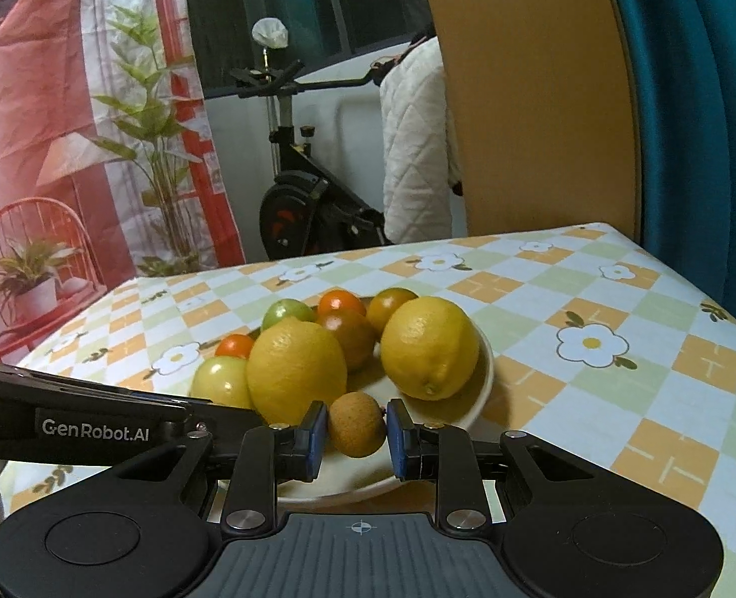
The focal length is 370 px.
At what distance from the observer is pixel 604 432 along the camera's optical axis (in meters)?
0.161

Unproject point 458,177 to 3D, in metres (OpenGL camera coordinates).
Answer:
(0.204, 0.275, -0.798)

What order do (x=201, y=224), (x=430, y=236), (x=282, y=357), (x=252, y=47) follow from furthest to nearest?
(x=252, y=47), (x=201, y=224), (x=430, y=236), (x=282, y=357)

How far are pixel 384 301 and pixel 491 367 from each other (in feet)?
0.296

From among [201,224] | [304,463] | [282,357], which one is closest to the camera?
[304,463]

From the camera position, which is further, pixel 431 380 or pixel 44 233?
pixel 44 233

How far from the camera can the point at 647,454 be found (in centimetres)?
13.7

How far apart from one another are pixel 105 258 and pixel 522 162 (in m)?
1.065

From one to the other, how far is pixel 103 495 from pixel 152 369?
1.003 feet

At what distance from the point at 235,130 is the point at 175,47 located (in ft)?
1.930

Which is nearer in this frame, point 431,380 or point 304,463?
point 304,463

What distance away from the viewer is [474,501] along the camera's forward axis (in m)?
0.061

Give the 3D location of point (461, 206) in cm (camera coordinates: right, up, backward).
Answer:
(23.7, 23.7, -91.9)

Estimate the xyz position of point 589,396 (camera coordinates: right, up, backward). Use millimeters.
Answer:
(130, -55, -186)

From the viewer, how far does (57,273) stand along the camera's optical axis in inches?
30.50

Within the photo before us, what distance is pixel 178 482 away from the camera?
0.061 metres

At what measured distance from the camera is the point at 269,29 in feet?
4.500

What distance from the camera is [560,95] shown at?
43.9 cm

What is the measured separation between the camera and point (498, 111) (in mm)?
513

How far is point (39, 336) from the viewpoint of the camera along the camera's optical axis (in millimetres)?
741

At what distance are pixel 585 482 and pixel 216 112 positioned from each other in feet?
5.696

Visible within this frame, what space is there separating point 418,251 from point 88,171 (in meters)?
0.960

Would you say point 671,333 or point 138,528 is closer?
point 138,528
